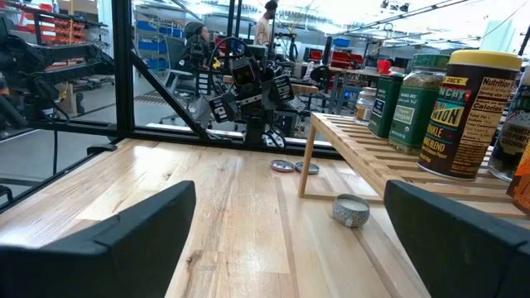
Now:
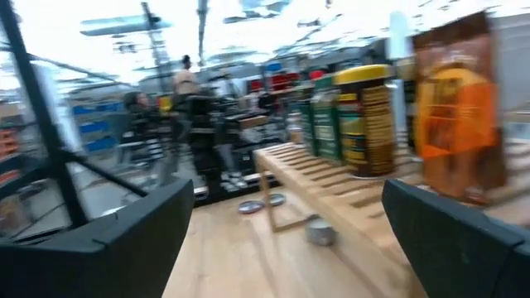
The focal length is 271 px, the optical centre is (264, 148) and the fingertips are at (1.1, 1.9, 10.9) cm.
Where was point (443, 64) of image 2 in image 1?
out of view
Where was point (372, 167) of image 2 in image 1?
[452, 165]
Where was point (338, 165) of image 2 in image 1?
[404, 152]
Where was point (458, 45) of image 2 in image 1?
out of view
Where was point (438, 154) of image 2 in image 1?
out of view
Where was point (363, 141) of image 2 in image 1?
[454, 133]
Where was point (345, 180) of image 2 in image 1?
[414, 168]
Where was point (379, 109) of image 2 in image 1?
[490, 105]
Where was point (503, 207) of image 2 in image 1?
out of view
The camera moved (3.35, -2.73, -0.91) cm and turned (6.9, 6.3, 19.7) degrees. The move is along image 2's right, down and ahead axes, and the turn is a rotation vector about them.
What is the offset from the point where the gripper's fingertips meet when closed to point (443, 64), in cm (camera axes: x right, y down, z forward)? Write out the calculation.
Same point in image 1: out of view, so can't triangulate
Depth ≈ 19.2 cm
Right of the camera ≈ 12.8 cm
Down from the camera ≈ -6.1 cm
From the fingertips = (right, down, depth) − fingertips = (12.8, -6.1, 19.2) − (1.1, 1.9, 10.9) = (11.7, -8.0, 8.3) cm
Between the fingers? no
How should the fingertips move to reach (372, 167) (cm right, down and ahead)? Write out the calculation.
Same point in image 1: (452, 165)
Lens distortion: small
Without the rotation = (452, 165) rotated by (-6.9, -6.3, -19.7) degrees = (412, 140)
Shift in x = 412 − 372 = 40 px
Pixels from centre = 412 − 264 = 148 px
Depth = (focal length × move right − pixels from centre × move ahead) ÷ shift = (271 × 3.35 − 148 × (-0.91)) ÷ 40 = (907.85 − (-134.68)) ÷ 40 = 1042.53 ÷ 40 = 26.1 cm
Right of the camera = (x − centre x) × depth ÷ focal length = (372 − 264) × 26.1 ÷ 271 = 10.4 cm
Down from the camera = (y − centre y) × depth ÷ focal length = (167 − 148) × 26.1 ÷ 271 = 1.8 cm
From the fingertips = (right, down, depth) − fingertips = (10.4, 1.8, 26.1) − (1.1, 1.9, 10.9) = (9.3, -0.1, 15.2) cm
Between the fingers? no
